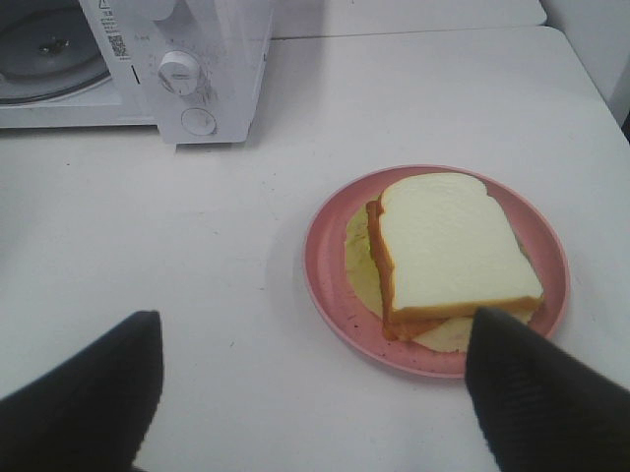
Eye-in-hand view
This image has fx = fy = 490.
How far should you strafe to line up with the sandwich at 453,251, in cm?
11.0 centimetres right
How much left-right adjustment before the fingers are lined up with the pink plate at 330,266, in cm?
1.9 centimetres right
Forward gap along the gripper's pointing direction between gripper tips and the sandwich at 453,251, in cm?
about 23.6 centimetres
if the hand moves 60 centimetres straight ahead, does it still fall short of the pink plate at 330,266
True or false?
false
